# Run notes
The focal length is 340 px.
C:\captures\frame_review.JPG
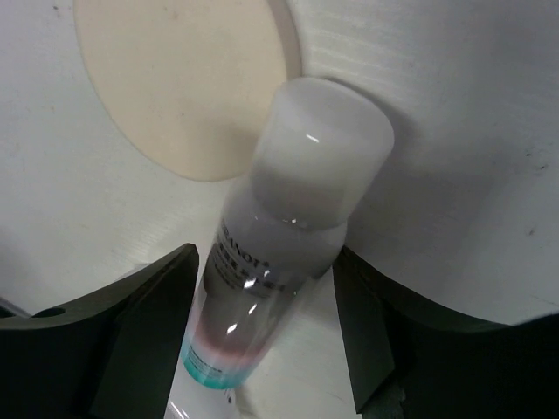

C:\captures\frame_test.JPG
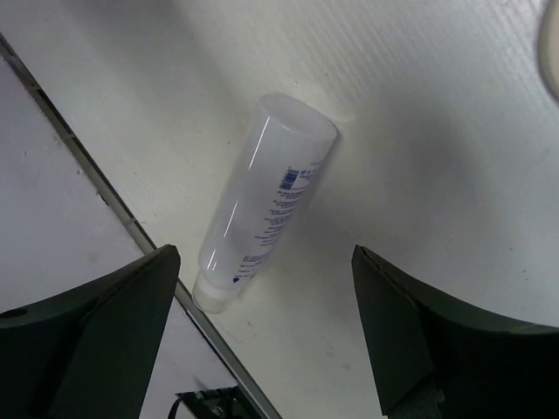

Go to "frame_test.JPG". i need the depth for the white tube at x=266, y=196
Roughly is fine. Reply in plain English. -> 0.19m.
